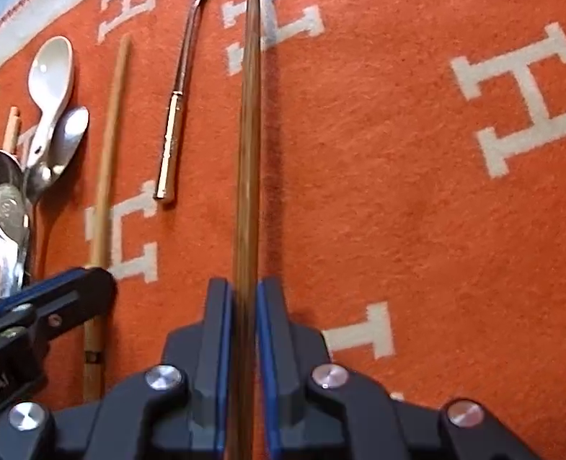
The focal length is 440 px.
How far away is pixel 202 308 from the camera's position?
16.0 cm

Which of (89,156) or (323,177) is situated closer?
(323,177)

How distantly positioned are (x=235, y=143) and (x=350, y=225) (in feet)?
0.193

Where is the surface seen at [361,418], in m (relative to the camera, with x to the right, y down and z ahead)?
(0.014, 0.034, 0.073)

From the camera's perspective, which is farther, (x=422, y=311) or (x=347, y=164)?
(x=347, y=164)

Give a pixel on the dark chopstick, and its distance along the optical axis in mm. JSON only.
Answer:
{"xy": [246, 141], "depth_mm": 148}

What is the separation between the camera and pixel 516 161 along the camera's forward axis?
123mm

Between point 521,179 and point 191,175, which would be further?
point 191,175

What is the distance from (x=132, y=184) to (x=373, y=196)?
0.358ft

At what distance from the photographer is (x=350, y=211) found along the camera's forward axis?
14.4 cm

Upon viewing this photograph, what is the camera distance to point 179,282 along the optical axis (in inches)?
6.58

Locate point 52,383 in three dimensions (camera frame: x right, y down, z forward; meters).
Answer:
(-0.110, 0.079, 0.186)

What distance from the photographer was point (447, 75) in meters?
0.138

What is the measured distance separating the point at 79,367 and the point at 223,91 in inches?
5.54

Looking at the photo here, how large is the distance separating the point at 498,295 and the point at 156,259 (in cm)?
12.8

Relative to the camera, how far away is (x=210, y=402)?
78mm

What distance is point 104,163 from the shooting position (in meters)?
0.196

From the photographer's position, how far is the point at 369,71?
0.151 metres
